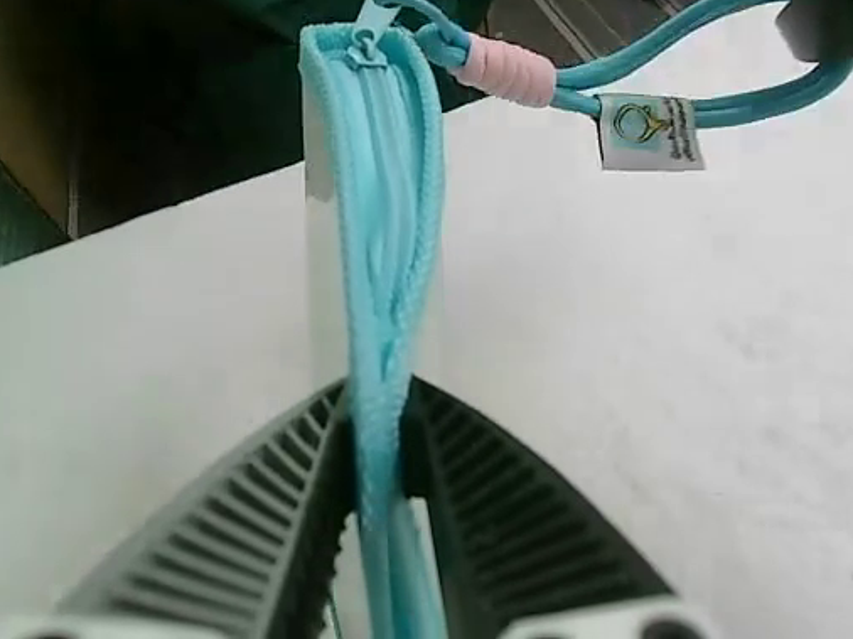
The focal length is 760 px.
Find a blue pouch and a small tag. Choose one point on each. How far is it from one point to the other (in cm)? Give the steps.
Blue pouch: at (383, 203), depth ≈ 14.1 cm
Small tag: at (649, 132), depth ≈ 24.8 cm
Offset in the image plane ≈ 8.7 cm
Depth offset = 24.8 - 14.1 = 10.7 cm
Straight-line distance = √(offset in the image plane² + depth offset²) = √(8.7² + 10.7²) = 13.8 cm
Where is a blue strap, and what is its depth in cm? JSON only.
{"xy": [718, 58], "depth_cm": 53.3}
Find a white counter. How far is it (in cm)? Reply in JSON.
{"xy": [752, 388], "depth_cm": 37.6}
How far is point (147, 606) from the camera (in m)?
0.082
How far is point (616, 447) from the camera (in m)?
0.371
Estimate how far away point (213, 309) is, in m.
0.470
